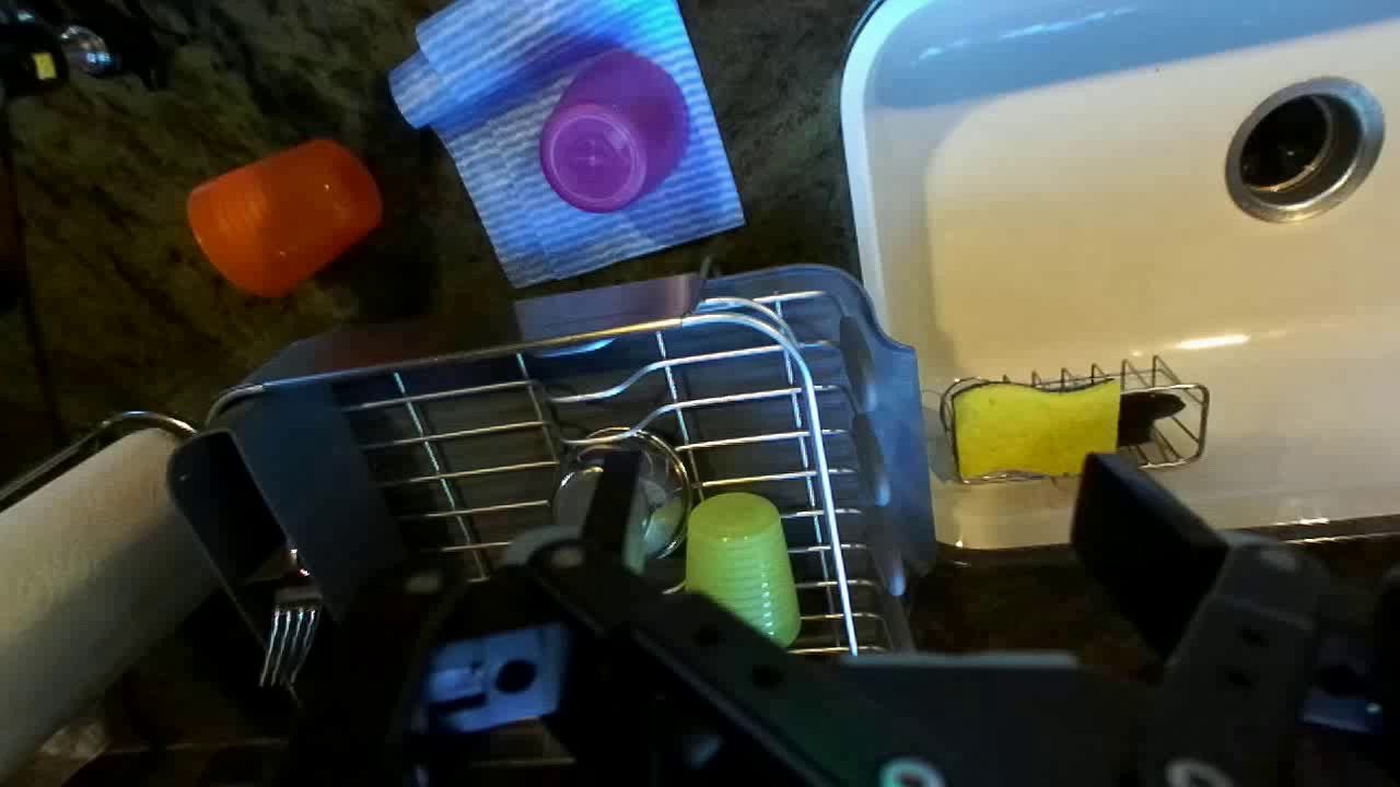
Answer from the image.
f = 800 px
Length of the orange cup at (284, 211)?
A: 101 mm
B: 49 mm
A
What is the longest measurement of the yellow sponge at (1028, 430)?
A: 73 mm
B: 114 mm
B
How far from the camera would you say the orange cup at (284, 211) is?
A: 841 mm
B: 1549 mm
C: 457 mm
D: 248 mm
C
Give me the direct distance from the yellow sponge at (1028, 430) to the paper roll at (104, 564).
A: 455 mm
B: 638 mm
B
